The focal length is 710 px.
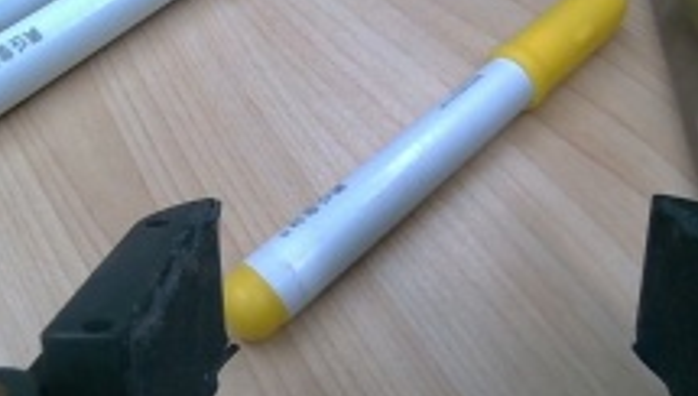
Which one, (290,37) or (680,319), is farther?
(290,37)

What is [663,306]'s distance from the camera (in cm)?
9.4

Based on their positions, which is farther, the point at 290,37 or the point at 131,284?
the point at 290,37

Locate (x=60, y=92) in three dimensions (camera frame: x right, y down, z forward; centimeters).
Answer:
(-7.1, -2.6, 17.6)

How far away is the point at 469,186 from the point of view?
169 millimetres

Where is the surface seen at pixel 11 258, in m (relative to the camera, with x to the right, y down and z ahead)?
(-0.072, 0.013, 0.153)

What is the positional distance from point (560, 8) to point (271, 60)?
0.078m

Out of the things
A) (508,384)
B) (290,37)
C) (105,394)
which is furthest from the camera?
(290,37)

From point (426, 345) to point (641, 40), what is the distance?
0.371 ft

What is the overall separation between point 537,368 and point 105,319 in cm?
10.4

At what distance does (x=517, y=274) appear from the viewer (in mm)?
158

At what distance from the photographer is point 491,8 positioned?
201 millimetres

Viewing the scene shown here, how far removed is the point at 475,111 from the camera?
167mm

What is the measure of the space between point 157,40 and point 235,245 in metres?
0.064

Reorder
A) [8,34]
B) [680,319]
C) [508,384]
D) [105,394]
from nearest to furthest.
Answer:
[105,394] → [680,319] → [508,384] → [8,34]

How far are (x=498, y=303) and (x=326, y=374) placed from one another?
0.041 meters

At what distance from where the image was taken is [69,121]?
17.2cm

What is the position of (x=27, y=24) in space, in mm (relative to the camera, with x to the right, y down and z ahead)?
(-75, -41, 168)

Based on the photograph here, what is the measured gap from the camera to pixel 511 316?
153mm

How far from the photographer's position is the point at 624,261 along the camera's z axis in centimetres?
16.2

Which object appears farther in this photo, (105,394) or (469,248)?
(469,248)

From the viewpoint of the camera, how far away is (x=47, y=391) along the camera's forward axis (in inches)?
2.64

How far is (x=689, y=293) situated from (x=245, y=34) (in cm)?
13.6
